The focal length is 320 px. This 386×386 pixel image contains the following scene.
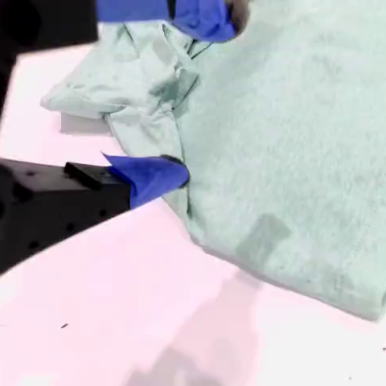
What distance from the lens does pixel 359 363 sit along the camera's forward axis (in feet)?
0.359

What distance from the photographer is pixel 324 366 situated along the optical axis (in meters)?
0.115

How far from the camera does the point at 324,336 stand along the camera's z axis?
0.119 metres

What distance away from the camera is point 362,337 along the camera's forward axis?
0.368 ft

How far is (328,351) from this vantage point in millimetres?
116

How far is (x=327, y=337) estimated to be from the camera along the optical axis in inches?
4.67

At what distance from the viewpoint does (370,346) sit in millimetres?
110
